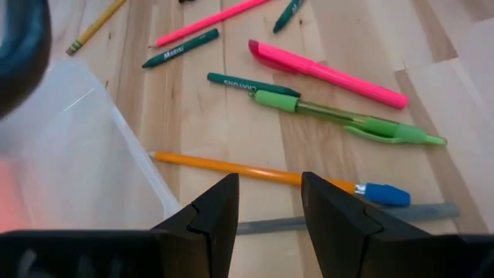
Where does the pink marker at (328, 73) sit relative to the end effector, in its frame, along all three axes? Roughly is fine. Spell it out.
fifty-one millimetres to the right; thirty-nine millimetres up; one hundred two millimetres forward

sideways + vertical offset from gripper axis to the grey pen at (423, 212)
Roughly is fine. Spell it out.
ninety-two millimetres to the right; thirty-three millimetres down

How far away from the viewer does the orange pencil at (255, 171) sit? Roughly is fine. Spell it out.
one hundred eighty-two millimetres

